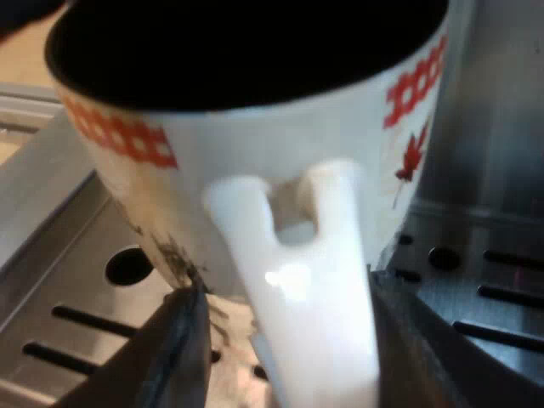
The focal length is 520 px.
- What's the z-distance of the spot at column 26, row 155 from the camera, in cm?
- 27.1 centimetres
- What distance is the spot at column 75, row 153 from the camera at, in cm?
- 27.0 centimetres
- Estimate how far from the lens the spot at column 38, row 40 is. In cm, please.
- 50.6 centimetres
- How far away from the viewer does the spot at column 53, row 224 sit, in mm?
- 233 millimetres
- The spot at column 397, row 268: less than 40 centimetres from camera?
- yes
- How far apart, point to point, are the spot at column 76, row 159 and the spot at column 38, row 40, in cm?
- 30.6 centimetres
